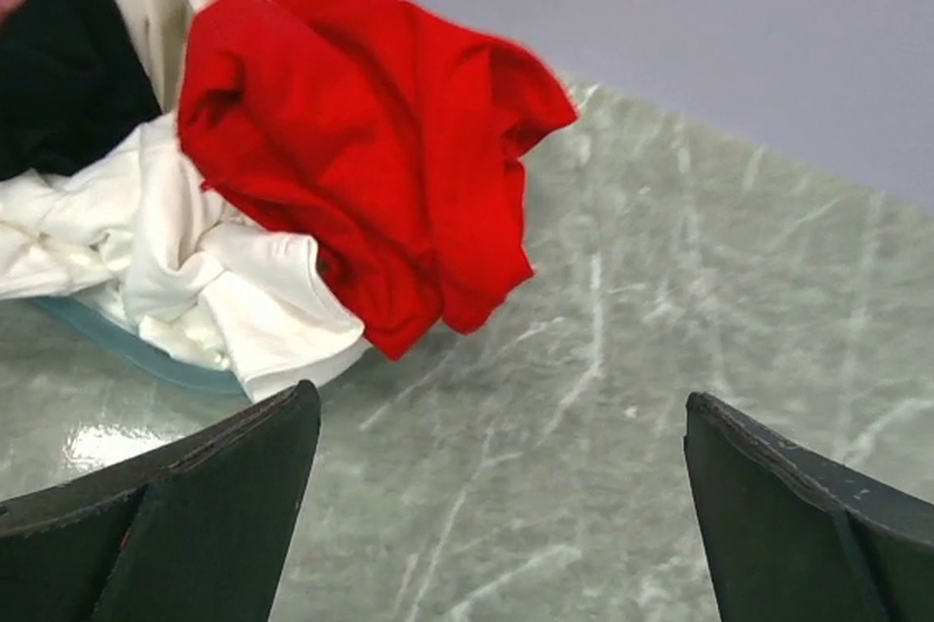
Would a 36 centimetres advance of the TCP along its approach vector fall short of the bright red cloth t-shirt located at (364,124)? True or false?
false
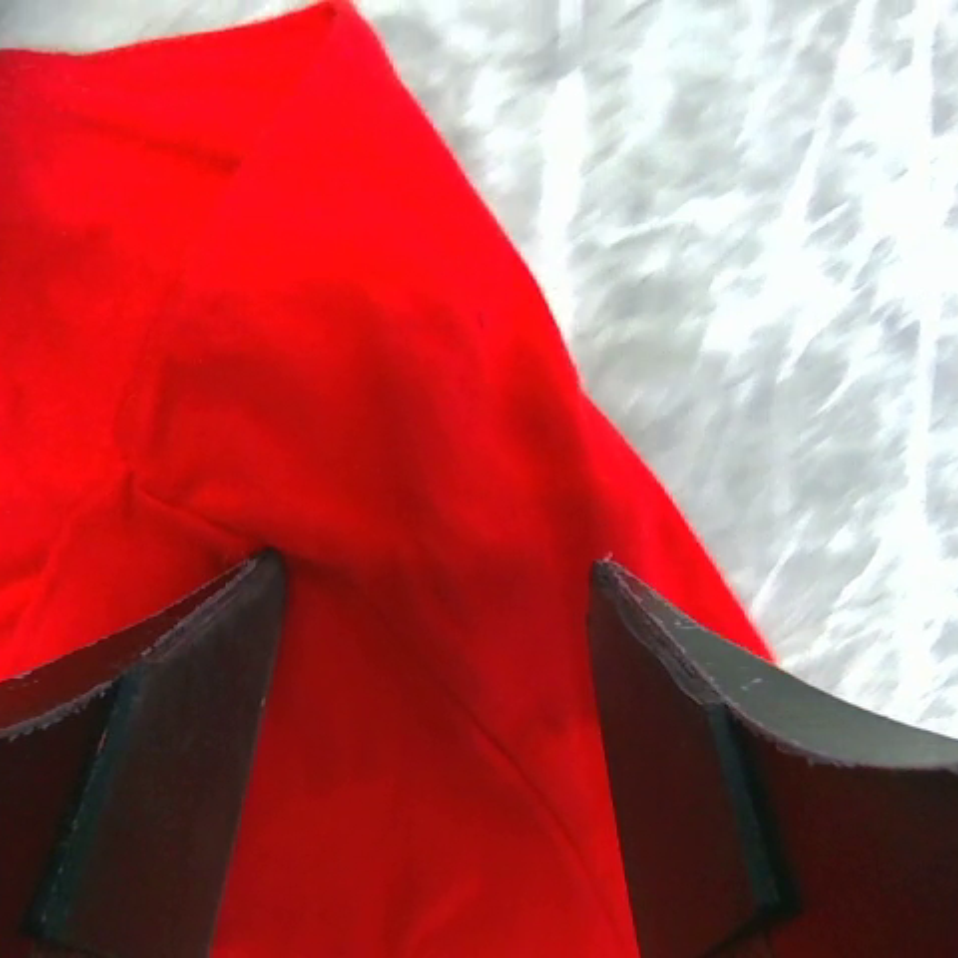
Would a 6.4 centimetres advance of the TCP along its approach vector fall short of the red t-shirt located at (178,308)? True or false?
false
